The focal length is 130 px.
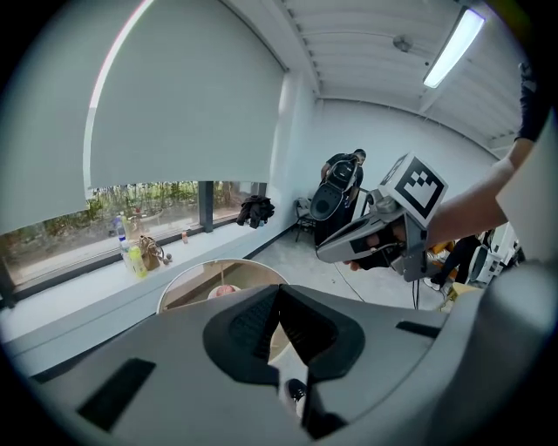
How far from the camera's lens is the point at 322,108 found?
2.199 metres

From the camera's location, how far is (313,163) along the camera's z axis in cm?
261.7

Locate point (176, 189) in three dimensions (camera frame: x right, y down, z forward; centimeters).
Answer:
(-89.8, -29.3, 97.0)

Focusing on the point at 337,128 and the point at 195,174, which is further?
the point at 337,128

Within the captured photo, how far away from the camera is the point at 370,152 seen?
81.63 inches

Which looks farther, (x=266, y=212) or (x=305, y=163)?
(x=305, y=163)

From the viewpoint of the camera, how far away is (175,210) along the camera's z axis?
3.336 ft

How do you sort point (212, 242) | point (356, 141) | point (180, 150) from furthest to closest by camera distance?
point (356, 141), point (212, 242), point (180, 150)

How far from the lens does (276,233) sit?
2.229 m

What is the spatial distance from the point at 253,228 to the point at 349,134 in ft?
8.476

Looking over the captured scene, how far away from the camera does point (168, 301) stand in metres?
0.440

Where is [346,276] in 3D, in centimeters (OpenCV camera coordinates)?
(89.8, 71.6, 156.6)

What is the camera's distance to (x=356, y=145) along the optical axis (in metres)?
2.169

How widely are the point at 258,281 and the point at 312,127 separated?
9.617 feet

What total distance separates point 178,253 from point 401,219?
120.8cm

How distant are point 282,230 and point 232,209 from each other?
40.26 inches

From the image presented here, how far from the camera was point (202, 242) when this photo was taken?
1.077m

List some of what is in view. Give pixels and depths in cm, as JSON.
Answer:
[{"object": "table", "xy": [187, 280], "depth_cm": 60.4}]
